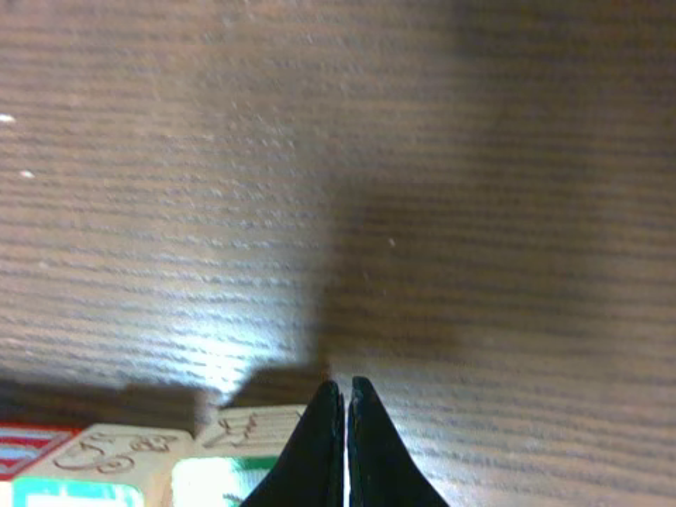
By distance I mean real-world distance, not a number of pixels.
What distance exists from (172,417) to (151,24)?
4.38 inches

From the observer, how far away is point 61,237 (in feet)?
0.427

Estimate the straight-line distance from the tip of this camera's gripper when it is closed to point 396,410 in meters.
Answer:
0.035

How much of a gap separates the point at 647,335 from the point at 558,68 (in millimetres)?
75

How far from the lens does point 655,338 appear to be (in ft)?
0.393

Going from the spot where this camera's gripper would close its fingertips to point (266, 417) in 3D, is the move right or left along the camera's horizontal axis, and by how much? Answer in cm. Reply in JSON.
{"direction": "left", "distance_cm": 1.8}

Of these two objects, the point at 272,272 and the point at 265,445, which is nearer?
the point at 265,445

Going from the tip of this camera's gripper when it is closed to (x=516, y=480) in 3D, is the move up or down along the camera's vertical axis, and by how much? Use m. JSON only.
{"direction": "down", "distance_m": 0.027}

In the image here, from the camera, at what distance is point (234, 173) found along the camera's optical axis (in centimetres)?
12.7

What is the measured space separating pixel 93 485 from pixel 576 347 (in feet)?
0.401

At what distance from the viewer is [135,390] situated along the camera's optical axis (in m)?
0.129

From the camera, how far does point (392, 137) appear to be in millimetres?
124

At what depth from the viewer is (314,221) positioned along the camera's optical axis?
0.126 meters

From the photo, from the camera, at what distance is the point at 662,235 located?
0.392ft

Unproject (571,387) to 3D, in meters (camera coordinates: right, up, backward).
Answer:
(0.062, -0.036, -0.121)

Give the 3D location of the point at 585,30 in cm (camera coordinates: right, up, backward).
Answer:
(6.6, 5.9, -12.0)

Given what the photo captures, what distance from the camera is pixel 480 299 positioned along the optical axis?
0.123 m

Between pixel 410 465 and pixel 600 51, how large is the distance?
0.385ft

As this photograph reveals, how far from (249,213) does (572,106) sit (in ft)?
0.300

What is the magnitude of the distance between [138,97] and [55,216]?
4.2cm

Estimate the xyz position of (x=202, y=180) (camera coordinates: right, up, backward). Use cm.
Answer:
(-3.8, 2.0, -12.8)

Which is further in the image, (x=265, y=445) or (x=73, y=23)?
(x=73, y=23)

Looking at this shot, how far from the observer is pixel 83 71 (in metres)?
0.129

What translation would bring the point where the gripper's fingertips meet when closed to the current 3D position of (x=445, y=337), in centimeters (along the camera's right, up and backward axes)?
(3.0, 1.2, -2.9)
